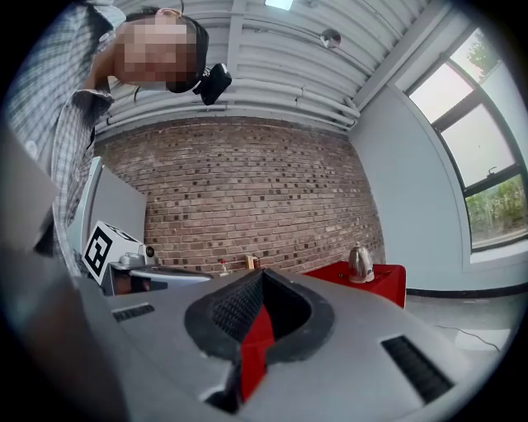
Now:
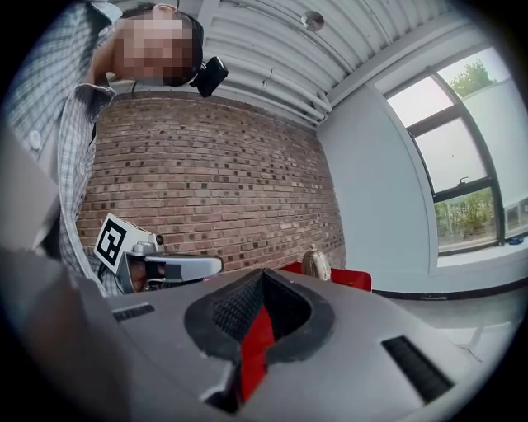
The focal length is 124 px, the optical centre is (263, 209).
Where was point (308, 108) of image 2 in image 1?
[338, 116]
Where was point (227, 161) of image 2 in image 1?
[277, 176]
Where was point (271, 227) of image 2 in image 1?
[317, 230]
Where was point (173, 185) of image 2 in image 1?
[238, 199]
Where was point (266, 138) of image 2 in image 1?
[306, 151]
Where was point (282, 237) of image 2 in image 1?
[328, 239]
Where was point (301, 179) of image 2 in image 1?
[340, 185]
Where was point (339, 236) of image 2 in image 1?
[378, 237]
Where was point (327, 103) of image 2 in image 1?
[354, 108]
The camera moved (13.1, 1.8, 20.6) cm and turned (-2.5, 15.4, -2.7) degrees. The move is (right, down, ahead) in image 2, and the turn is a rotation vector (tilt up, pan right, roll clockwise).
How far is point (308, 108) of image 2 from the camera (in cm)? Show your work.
Same point in image 1: (338, 116)
Lens distortion: too large to triangulate
Depth ≈ 129.1 cm
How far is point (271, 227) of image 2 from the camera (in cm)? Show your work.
Same point in image 1: (317, 230)
Lens distortion: small
With the camera's turn undone = (317, 230) rotated by (2.5, -15.4, 2.7) degrees = (280, 225)
Disparity in x = 280 - 271 = 9 px, too small to triangulate
Depth ≈ 101.5 cm
